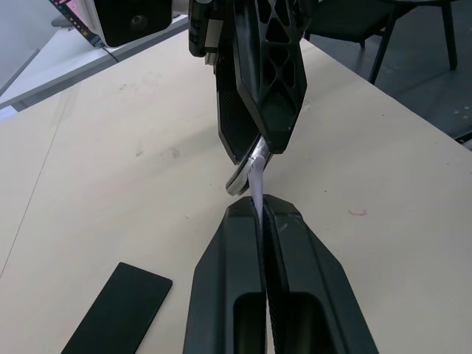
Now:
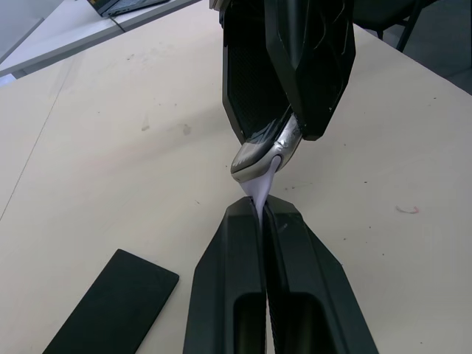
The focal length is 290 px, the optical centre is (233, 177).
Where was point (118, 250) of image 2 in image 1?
[120, 263]
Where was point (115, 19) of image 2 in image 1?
[107, 49]
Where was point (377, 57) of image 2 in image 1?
[338, 79]
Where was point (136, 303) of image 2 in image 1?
[136, 307]
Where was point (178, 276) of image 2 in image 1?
[171, 281]
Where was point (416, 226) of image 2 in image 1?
[364, 226]
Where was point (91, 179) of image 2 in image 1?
[92, 203]
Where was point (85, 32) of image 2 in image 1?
[80, 62]
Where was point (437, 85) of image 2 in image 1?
[387, 103]
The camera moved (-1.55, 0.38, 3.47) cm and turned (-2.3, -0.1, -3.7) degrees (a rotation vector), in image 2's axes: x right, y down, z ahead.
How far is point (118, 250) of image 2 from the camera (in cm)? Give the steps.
Same point in image 1: (120, 263)
Lens distortion: small
Corrected for the turn = (120, 263) rotated by (2.3, 0.1, 3.7) degrees = (117, 243)
Parallax in y = 243 − 250 = -7 px, too small to triangulate
Estimated depth ≈ 20.4 cm
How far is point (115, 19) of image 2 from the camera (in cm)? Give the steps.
Same point in image 1: (107, 49)
Lens distortion: small
Corrected for the turn = (107, 49) rotated by (2.3, 0.1, 3.7) degrees = (114, 27)
Parallax in y = 27 − 19 = 8 px, too small to triangulate
Estimated depth ≈ 74.8 cm
